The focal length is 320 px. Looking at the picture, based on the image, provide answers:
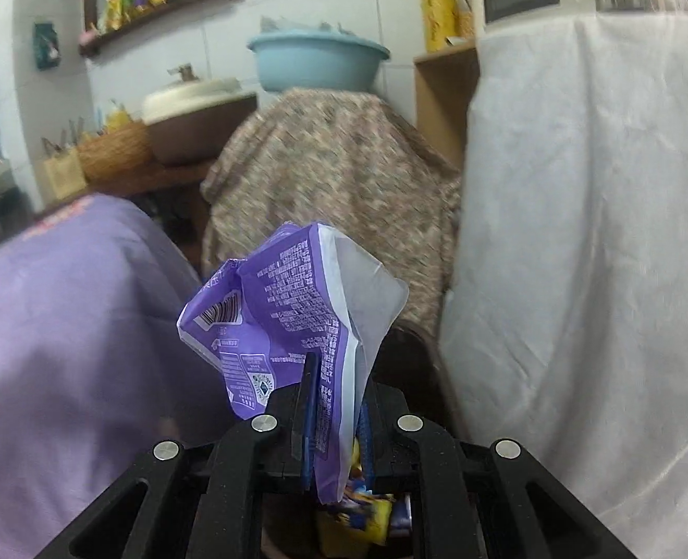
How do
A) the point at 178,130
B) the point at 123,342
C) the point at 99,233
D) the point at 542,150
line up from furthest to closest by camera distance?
the point at 178,130, the point at 99,233, the point at 542,150, the point at 123,342

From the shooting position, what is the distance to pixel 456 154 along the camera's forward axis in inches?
39.68

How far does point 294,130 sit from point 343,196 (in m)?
0.169

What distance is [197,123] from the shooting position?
0.567 meters

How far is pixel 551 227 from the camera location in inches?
9.45

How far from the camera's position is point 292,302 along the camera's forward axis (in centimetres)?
11.2

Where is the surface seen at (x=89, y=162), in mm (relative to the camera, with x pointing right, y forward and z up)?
(-705, 641, 330)

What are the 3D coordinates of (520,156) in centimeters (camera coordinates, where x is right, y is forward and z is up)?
(17.7, 26.8, 12.2)

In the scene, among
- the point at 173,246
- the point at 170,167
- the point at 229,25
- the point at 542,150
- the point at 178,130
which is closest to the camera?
the point at 542,150

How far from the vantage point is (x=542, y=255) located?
25.4cm

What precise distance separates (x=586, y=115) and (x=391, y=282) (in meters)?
0.233

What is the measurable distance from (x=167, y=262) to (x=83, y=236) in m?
0.127

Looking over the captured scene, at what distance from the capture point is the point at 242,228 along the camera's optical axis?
0.690 m

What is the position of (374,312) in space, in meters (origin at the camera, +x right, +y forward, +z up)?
(0.010, 0.104, -0.011)

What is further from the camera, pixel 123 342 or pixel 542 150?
pixel 542 150

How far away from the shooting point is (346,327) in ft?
0.306

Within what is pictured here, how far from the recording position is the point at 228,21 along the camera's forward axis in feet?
2.531

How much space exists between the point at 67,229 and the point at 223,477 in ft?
1.633

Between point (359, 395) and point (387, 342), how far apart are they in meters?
0.330

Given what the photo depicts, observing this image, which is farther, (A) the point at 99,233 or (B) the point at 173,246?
(B) the point at 173,246

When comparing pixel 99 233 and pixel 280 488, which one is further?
pixel 99 233

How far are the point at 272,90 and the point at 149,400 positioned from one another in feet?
2.330

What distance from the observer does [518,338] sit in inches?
11.55
